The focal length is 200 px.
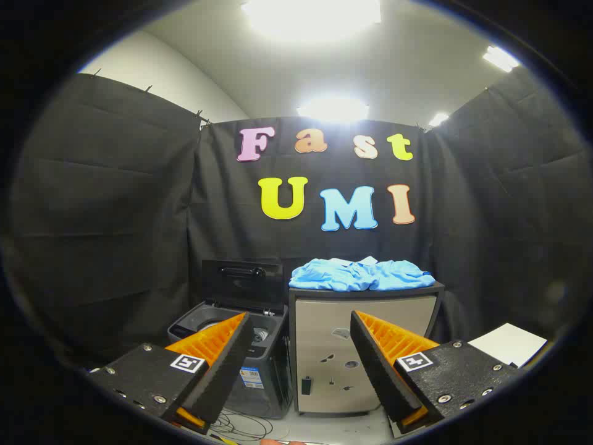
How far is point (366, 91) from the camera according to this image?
214.6cm

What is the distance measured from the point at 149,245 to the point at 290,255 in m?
0.861

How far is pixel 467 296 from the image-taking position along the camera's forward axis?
780 millimetres

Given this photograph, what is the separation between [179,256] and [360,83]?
2.991 m

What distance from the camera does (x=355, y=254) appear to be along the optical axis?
1.209 metres

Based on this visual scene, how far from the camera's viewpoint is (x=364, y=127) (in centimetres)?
134.1

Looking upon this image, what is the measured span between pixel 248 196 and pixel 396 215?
3.224 feet

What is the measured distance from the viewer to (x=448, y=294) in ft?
2.995

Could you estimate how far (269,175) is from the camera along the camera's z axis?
132.8 centimetres

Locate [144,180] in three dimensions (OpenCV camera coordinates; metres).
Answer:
(-0.839, -0.277, 0.857)

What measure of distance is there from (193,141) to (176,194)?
48.8cm

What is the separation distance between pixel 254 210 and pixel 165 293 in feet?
2.723

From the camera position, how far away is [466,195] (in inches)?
36.36

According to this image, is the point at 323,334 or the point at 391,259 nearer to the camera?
the point at 323,334

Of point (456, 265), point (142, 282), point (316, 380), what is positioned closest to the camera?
point (316, 380)

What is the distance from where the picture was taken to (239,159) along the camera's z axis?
4.298ft

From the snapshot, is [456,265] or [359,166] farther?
[359,166]

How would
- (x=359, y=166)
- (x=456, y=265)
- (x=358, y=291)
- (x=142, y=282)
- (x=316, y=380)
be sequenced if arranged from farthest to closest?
1. (x=359, y=166)
2. (x=456, y=265)
3. (x=142, y=282)
4. (x=316, y=380)
5. (x=358, y=291)

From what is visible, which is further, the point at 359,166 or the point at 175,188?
the point at 359,166

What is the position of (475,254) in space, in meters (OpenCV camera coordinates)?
(1.026, 0.199, 0.802)

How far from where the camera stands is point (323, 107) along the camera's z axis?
2.664m

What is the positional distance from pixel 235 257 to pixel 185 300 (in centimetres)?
45.9

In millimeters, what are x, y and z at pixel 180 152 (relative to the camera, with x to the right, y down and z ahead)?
(-774, -539, 1106)
